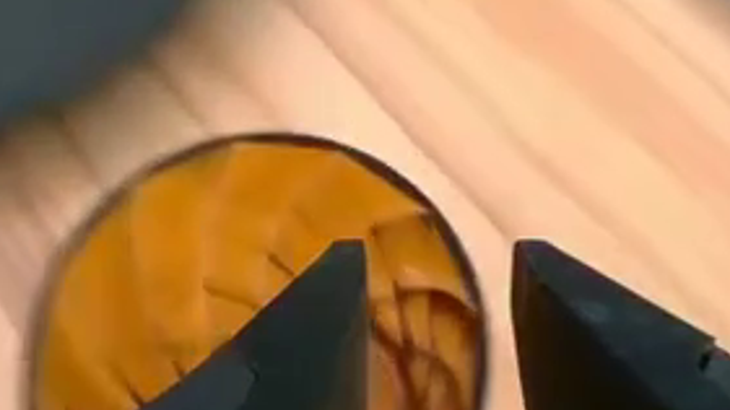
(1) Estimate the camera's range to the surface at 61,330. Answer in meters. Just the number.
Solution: 0.271
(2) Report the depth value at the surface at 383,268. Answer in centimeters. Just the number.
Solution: 27.3
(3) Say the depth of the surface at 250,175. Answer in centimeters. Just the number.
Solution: 28.7
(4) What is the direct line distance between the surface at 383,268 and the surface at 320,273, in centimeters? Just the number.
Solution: 17.9
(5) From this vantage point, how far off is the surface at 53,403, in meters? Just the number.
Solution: 0.264
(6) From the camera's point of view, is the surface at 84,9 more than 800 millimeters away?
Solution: No
